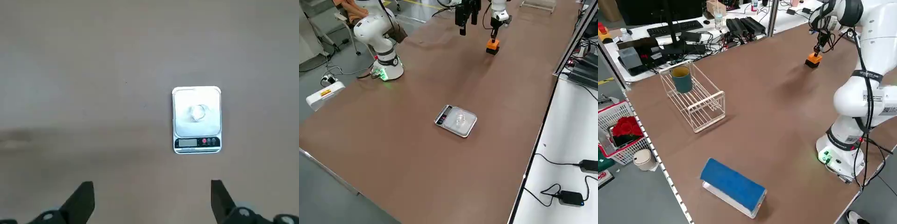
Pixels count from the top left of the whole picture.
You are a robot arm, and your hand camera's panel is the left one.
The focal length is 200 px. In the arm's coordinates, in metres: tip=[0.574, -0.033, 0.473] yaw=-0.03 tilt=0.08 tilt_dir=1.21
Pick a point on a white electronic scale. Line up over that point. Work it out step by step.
White electronic scale: pixel (197, 119)
Where the gripper would land: (159, 123)
Error right in the picture ≈ 0.113 m
Error up in the picture ≈ 0.012 m
Picture right, in the arm's axes = (cos(yaw), sin(yaw)) = (cos(-0.03), sin(-0.03)) = (1.000, -0.030)
Picture up, in the arm's axes = (-sin(yaw), cos(yaw)) = (0.030, 1.000)
Move = error right × picture right + error up × picture up = 0.113 × (1.000, -0.030) + 0.012 × (0.030, 1.000) = (0.113, 0.009) m
Target = tip + move = (0.574, -0.033) + (0.113, 0.009) = (0.687, -0.024) m
Length of the move = √(0.113² + 0.009²) = 0.113 m
Lined up to begin with (within 0.02 m)? 0.113 ≥ 0.02, so no
